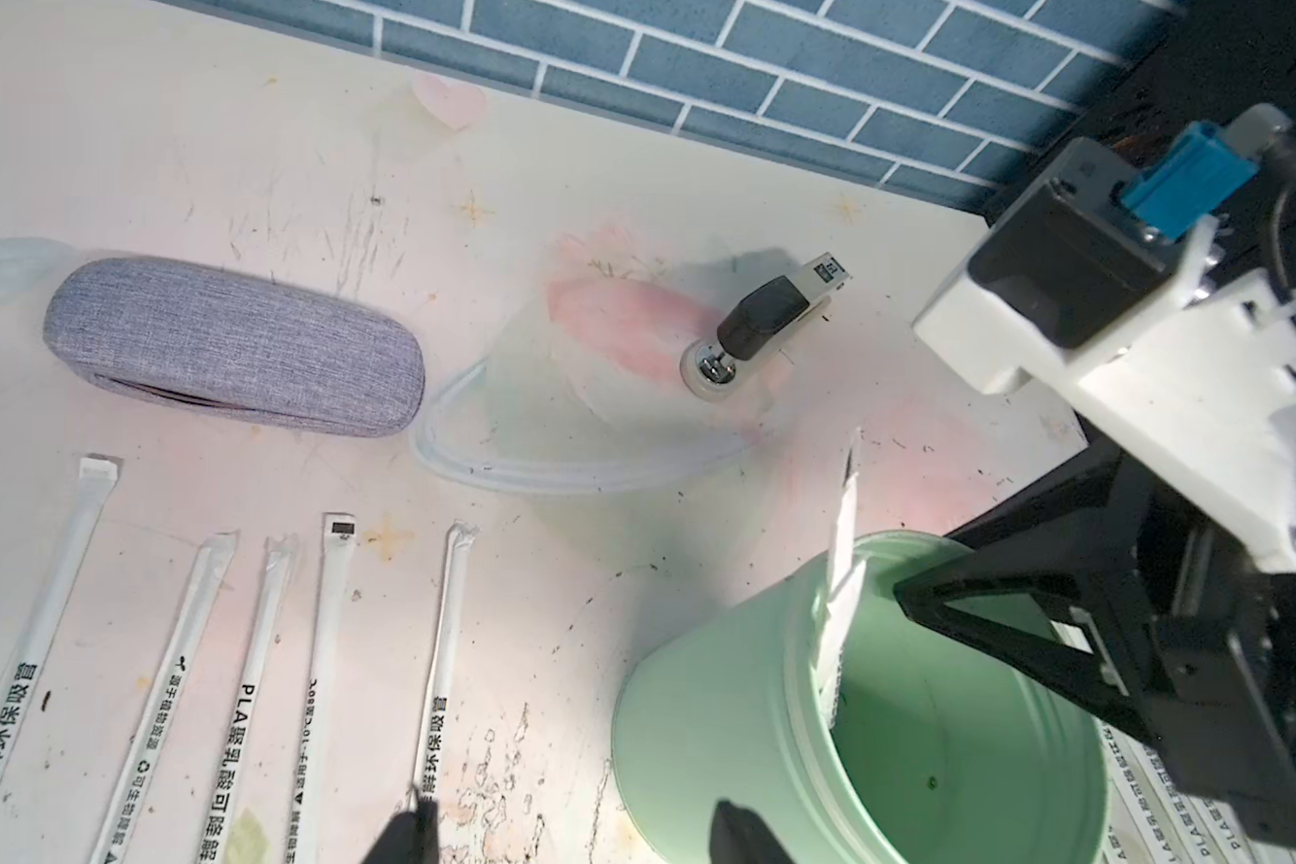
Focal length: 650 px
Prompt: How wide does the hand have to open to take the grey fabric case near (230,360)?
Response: 6.4 cm

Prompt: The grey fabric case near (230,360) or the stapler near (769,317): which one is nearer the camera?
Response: the grey fabric case

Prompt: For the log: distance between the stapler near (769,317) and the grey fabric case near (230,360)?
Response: 28.5 cm

